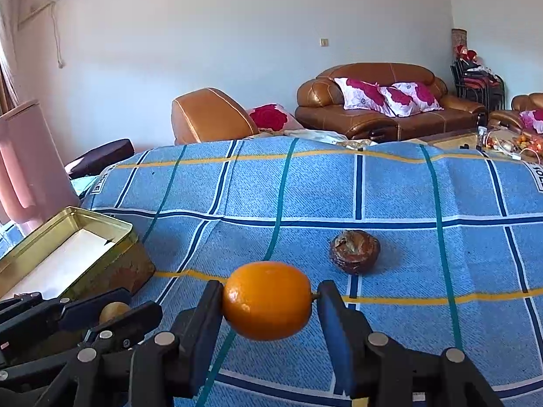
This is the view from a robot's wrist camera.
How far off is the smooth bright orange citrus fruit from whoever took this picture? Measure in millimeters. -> Its depth is about 101 millimetres.
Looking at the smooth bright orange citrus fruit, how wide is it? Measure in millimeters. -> My estimate is 37 millimetres.
